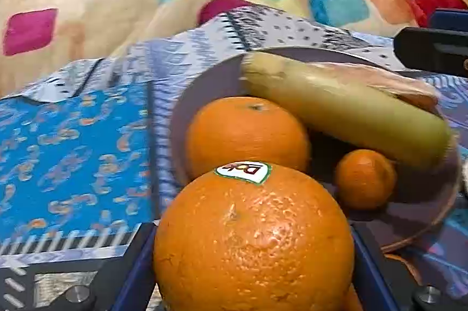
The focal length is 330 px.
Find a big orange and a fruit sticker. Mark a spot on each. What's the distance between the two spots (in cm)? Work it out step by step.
Big orange: at (254, 259), depth: about 8.1 cm
Fruit sticker: at (243, 171), depth: about 10.3 cm
Gap in the image plane: about 2.1 cm
Depth gap = 10.3 - 8.1 = 2.2 cm
Total distance = sqrt(gap in the image plane^2 + depth gap^2) = sqrt(2.1^2 + 2.2^2) = 3.0 cm
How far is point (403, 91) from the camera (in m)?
0.203
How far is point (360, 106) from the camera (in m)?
0.176
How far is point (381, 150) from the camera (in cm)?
17.5
